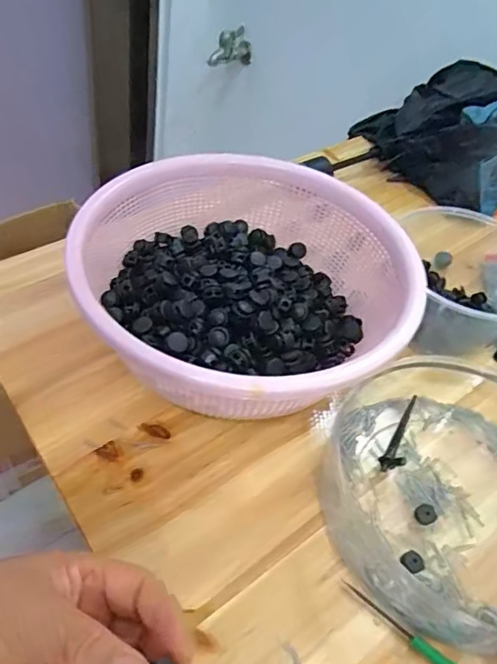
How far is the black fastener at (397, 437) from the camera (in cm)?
42.3
